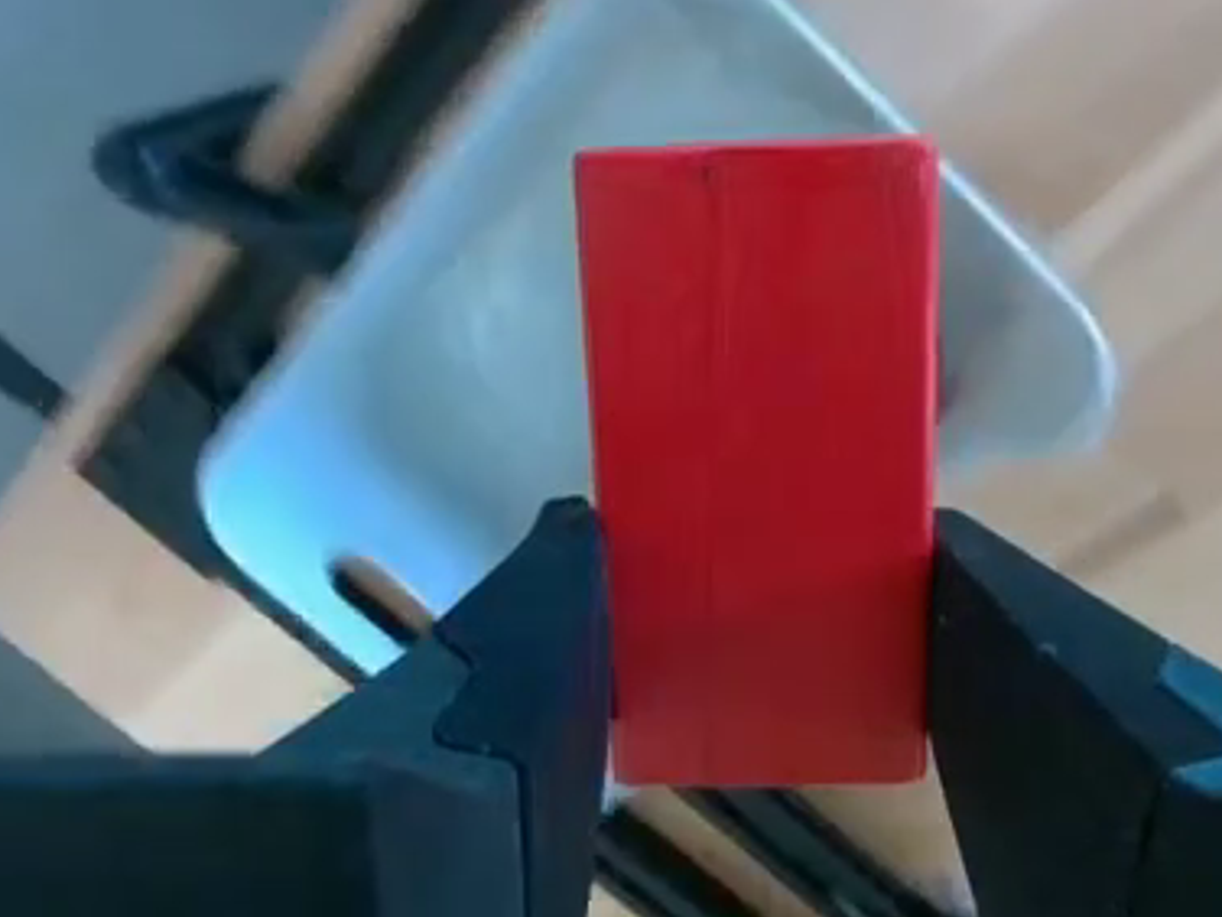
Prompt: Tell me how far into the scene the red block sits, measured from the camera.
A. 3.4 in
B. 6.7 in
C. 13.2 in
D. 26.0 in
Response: A.

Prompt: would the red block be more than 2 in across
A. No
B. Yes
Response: A.

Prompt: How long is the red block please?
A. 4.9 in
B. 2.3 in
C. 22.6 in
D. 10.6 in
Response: B.

